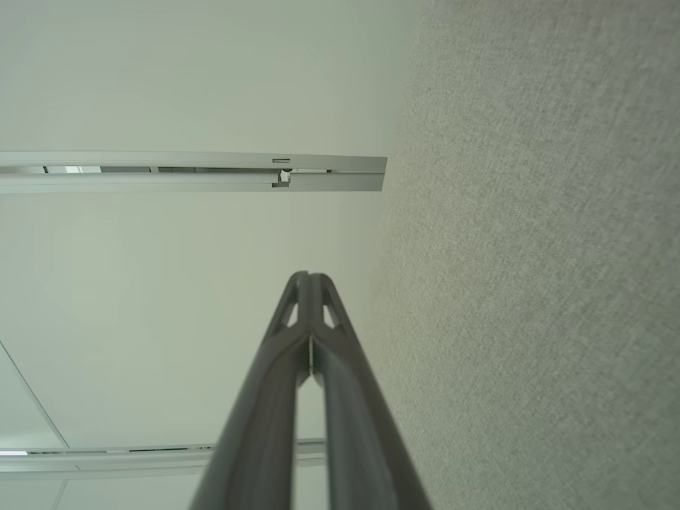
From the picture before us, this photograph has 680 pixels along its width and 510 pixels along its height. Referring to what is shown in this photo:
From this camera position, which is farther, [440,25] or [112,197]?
[112,197]

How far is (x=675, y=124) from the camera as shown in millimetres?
117

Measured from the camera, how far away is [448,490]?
0.860 feet

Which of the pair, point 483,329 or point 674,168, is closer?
point 674,168

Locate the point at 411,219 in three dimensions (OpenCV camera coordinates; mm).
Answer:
(63, -32, 322)

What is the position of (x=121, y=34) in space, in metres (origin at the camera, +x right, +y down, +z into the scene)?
(-0.282, -0.288, 0.416)

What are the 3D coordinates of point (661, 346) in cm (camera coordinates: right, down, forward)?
(10.7, 3.0, 12.4)

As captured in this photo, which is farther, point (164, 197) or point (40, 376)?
point (40, 376)

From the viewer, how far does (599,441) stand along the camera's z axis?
0.484 ft

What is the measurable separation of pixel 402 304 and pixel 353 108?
1.083 feet

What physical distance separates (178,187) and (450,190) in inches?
16.93

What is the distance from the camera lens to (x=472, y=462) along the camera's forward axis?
23.2 centimetres

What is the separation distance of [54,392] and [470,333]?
88.0 cm

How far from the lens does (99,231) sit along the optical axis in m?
0.539

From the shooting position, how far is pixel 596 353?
0.147 meters

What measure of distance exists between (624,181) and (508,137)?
7.1 centimetres

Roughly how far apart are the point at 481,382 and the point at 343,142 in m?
0.413

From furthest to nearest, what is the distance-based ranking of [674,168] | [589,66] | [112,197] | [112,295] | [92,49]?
[112,295], [112,197], [92,49], [589,66], [674,168]

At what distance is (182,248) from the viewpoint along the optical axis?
579 mm

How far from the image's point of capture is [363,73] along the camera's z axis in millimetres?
527

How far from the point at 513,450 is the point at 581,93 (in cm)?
17.6

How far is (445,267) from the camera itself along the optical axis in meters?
0.260

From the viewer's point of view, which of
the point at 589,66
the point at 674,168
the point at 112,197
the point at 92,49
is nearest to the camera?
the point at 674,168
